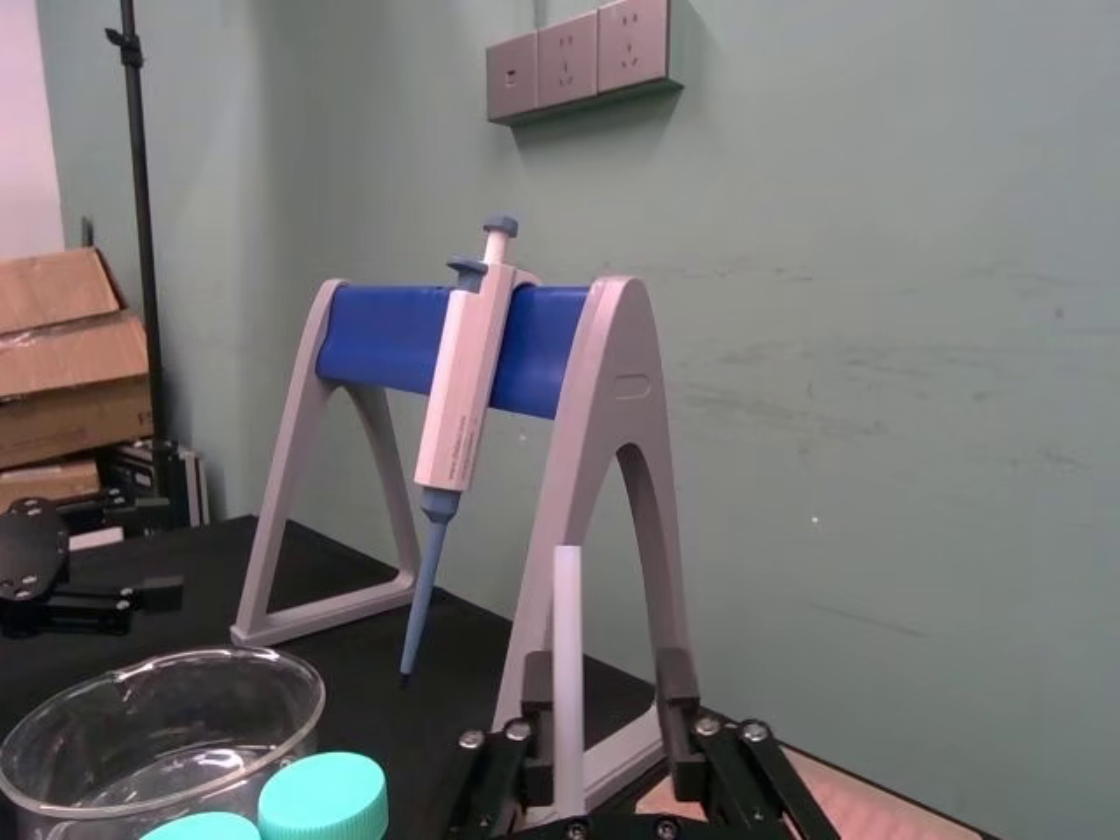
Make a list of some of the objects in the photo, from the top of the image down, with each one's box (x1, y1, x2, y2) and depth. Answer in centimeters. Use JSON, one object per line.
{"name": "power outlet", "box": [598, 0, 681, 93], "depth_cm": 69.8}
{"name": "power outlet", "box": [537, 10, 598, 108], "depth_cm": 75.8}
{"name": "power outlet", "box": [486, 32, 537, 122], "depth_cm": 81.6}
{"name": "pipette", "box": [401, 217, 536, 686], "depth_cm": 35.2}
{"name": "cardboard box", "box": [0, 248, 150, 467], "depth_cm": 153.4}
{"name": "pipette stand", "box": [231, 276, 691, 808], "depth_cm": 31.9}
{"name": "cardboard box", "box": [0, 460, 100, 513], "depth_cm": 151.5}
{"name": "glass beaker", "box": [0, 648, 326, 840], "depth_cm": 24.5}
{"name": "turquoise cap", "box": [257, 752, 388, 840], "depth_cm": 18.7}

